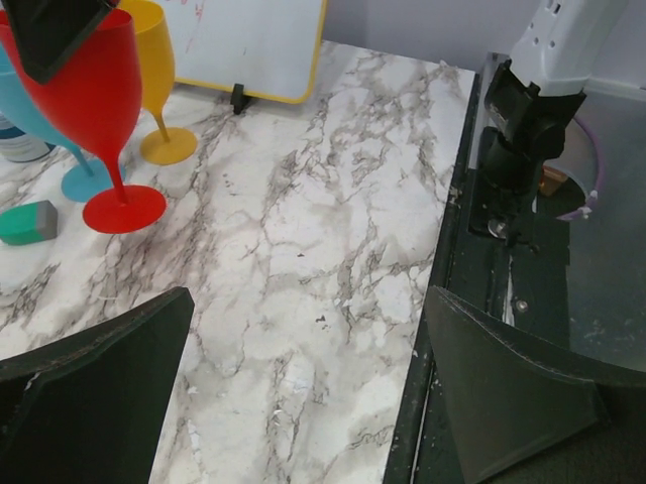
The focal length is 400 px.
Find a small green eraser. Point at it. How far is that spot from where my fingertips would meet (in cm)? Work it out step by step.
Where the fingertips would meet: pixel (308, 297), depth ≈ 14.9 cm
Small green eraser: pixel (32, 222), depth ≈ 42.3 cm
Ahead = object depth - fingertip depth = 42.3 - 14.9 = 27.4 cm
Right of the fingertips ≈ -31.1 cm
Down from the fingertips ≈ -4.6 cm
Straight-line distance = √(ahead² + right² + down²) = √(27.4² + (-31.1)² + (-4.6)²) = 41.7 cm
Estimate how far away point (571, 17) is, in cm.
32.4
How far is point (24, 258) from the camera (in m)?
0.421
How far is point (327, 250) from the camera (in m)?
0.440
